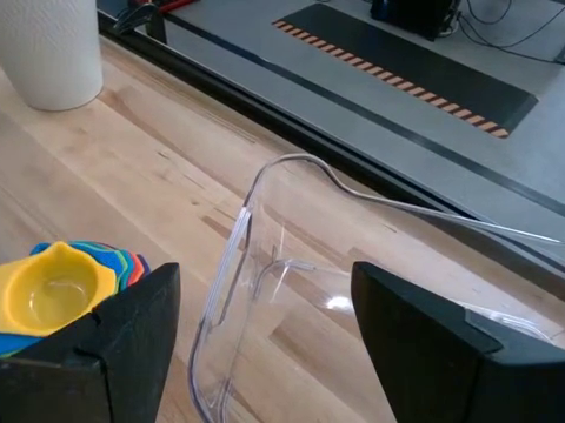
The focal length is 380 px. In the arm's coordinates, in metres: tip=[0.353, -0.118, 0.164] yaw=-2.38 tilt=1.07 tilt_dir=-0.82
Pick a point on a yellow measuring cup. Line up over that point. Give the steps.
Yellow measuring cup: at (24, 297)
Going straight down, the gripper lands at: (249, 420)
Gap right in the image: about -0.131 m
Gap up in the image: about 0.048 m
Image right, in the arm's axes = (cos(yaw), sin(yaw)) = (cos(-2.38), sin(-2.38)) = (-0.724, -0.690)
Image up, in the arm's axes = (-sin(yaw), cos(yaw)) = (0.690, -0.724)
Move = gap right * image right + gap up * image up = -0.131 * (-0.724, -0.690) + 0.048 * (0.690, -0.724) = (0.128, 0.056) m
Goal = tip + move = (0.353, -0.118) + (0.128, 0.056) = (0.481, -0.062) m
Distance to move = sqrt(0.128^2 + 0.056^2) = 0.140 m
Already lined up (within 0.02 m)? 0.140 >= 0.02, so no
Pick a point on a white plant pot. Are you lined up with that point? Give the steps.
White plant pot: at (40, 33)
Going straight down, the gripper lands at: (249, 420)
Gap right in the image: about -0.192 m
Gap up in the image: about 0.300 m
Image right, in the arm's axes = (cos(yaw), sin(yaw)) = (cos(-2.38), sin(-2.38)) = (-0.724, -0.690)
Image up, in the arm's axes = (-sin(yaw), cos(yaw)) = (0.690, -0.724)
Move = gap right * image right + gap up * image up = -0.192 * (-0.724, -0.690) + 0.300 * (0.690, -0.724) = (0.346, -0.085) m
Goal = tip + move = (0.353, -0.118) + (0.346, -0.085) = (0.699, -0.203) m
Distance to move = sqrt(0.346^2 + (-0.085)^2) = 0.356 m
Lined up (within 0.02 m)? 0.356 >= 0.02, so no
